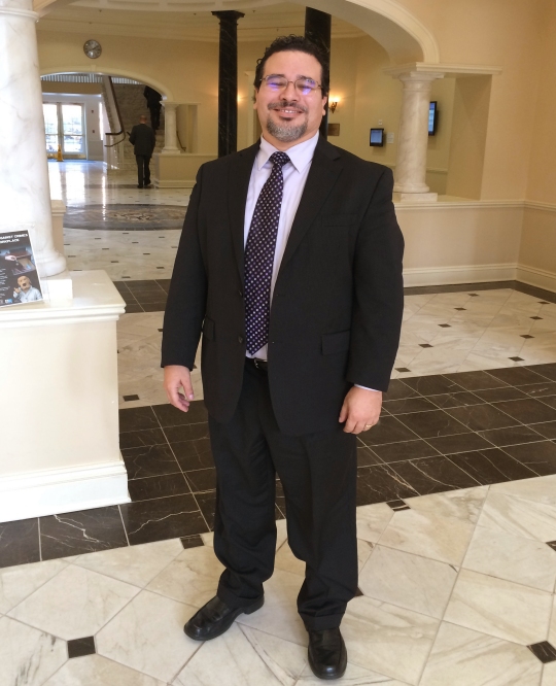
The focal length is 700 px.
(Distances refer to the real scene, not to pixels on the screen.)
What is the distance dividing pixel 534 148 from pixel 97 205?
30.7ft

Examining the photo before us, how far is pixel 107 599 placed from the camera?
258 centimetres

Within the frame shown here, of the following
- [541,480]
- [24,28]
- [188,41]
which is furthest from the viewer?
[188,41]

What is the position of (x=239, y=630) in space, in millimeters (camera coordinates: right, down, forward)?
(-134, 999, 2436)

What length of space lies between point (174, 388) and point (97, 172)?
2296 centimetres

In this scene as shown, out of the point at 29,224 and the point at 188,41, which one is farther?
the point at 188,41

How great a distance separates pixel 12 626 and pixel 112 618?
0.34 m

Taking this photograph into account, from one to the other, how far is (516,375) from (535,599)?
2.77 m

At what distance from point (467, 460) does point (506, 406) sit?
944 mm

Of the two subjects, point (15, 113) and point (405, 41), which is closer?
point (15, 113)

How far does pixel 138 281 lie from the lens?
794cm

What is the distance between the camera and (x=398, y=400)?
4680 millimetres

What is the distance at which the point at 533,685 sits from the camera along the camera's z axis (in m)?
2.24

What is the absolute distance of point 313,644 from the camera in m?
2.28

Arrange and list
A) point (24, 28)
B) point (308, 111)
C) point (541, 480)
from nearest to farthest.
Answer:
point (308, 111), point (24, 28), point (541, 480)

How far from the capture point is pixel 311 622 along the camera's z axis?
2258 millimetres

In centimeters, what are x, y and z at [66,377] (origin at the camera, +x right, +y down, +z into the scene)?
(-93, 15, 307)

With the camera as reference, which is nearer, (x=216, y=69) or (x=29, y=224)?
(x=29, y=224)

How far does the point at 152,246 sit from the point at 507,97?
516 cm

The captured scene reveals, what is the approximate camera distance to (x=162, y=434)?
4035mm

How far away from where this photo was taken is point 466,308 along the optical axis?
718 centimetres

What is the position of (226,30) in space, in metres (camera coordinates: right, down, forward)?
(-1.00, -6.03, 13.53)

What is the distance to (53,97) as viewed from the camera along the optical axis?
103 ft
